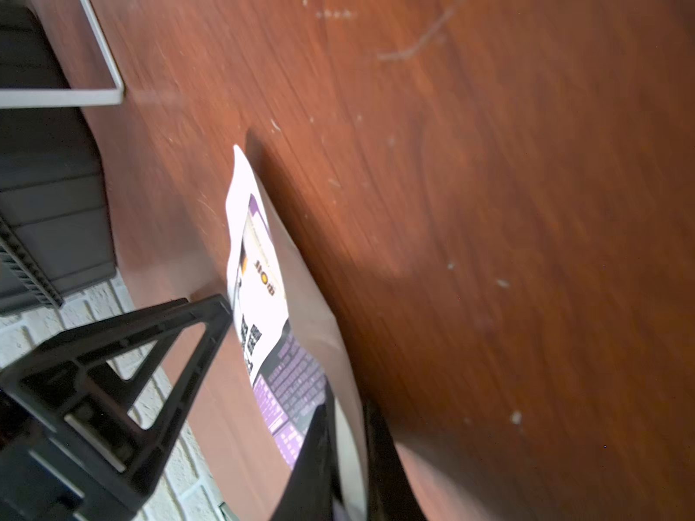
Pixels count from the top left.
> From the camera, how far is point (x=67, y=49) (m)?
0.250
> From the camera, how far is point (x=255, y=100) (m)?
0.085
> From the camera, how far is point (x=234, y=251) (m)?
0.115
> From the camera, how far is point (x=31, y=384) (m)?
0.105
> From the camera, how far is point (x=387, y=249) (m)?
0.068
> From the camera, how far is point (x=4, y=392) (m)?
0.106
